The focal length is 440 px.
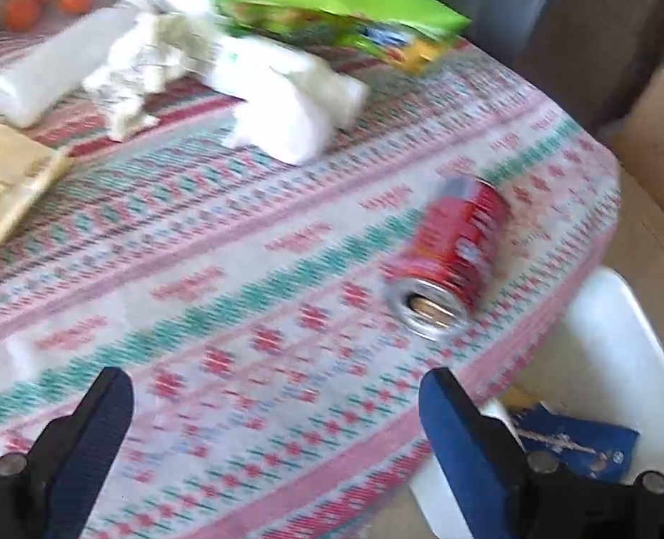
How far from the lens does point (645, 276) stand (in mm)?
770

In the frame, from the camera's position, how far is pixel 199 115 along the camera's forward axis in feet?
0.99

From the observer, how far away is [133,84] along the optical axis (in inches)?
10.35

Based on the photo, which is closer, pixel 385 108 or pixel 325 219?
pixel 325 219

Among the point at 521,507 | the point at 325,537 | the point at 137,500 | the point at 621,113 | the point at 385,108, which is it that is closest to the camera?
the point at 521,507

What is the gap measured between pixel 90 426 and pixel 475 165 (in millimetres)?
317

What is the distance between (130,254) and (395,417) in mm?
171

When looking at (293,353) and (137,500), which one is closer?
(137,500)

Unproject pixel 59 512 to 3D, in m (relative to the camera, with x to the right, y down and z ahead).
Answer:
(-0.048, 0.045, 0.060)

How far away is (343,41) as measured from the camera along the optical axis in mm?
355

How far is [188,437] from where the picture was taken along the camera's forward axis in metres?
0.19

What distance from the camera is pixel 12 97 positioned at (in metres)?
0.23

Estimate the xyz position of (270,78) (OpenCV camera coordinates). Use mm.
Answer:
(-35, -116, 247)

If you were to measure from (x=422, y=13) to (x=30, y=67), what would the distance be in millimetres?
278

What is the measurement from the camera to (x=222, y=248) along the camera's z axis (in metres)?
0.25

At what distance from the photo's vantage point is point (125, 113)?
0.902 feet

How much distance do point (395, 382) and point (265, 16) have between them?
26.8 cm

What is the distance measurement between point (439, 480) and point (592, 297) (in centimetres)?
24.1

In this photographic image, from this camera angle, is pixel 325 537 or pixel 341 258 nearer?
pixel 325 537

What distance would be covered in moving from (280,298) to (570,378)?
1.251 feet

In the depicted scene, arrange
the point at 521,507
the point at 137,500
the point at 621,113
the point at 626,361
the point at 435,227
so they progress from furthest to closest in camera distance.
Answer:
the point at 621,113
the point at 626,361
the point at 435,227
the point at 137,500
the point at 521,507

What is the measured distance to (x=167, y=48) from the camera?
0.26 metres

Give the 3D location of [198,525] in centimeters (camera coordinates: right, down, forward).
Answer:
(-5.6, 11.6, 16.8)
